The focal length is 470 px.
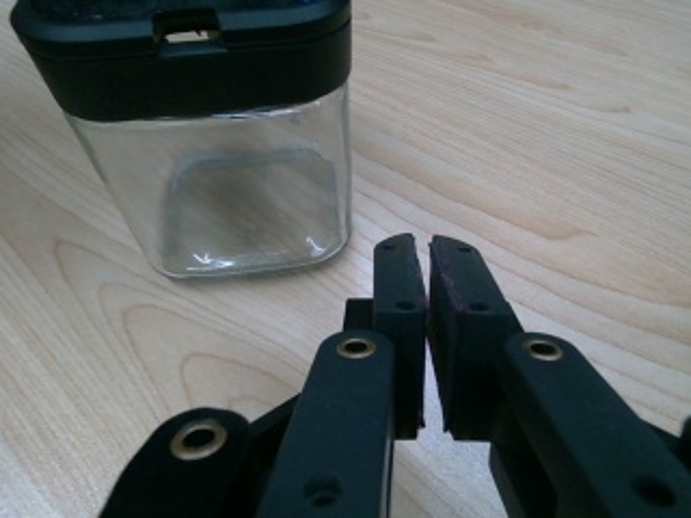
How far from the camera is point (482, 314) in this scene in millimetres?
72

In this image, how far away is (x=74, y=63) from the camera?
0.329 feet

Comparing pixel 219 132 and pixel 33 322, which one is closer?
pixel 219 132

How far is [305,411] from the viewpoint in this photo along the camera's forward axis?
0.057 metres

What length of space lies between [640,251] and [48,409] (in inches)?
7.88

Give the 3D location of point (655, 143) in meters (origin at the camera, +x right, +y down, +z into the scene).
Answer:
(0.144, -0.054, 0.206)

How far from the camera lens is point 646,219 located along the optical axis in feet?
0.578

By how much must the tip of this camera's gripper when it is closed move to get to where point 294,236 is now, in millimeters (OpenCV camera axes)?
(-34, -14, 42)

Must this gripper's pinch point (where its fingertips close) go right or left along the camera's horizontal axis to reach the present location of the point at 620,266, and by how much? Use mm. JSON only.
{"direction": "right", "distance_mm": 82}

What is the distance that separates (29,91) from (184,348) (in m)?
0.186

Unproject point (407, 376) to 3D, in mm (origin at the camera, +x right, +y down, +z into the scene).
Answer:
(10, 19, 74)

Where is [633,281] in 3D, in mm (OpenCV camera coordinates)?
(102, 8, 157)

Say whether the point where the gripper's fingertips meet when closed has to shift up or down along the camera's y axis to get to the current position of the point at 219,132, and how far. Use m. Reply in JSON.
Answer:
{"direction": "up", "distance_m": 0.038}

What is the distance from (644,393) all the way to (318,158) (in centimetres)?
11.8

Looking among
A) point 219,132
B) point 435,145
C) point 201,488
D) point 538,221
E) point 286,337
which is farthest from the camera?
point 435,145

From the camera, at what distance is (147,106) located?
108 millimetres

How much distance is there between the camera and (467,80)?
0.244 m

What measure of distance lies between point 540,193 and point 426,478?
0.403 feet

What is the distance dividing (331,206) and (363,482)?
110mm

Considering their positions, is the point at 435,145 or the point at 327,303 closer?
the point at 327,303

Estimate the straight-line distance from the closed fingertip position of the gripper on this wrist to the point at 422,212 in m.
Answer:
0.077

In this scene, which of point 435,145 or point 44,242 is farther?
point 435,145

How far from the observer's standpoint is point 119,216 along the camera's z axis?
188 millimetres

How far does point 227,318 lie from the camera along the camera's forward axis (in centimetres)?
15.5

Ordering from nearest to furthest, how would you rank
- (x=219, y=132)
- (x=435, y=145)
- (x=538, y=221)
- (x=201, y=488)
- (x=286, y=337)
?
1. (x=201, y=488)
2. (x=219, y=132)
3. (x=286, y=337)
4. (x=538, y=221)
5. (x=435, y=145)

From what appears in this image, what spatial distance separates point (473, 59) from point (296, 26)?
0.620 ft

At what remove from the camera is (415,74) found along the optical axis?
0.250 metres
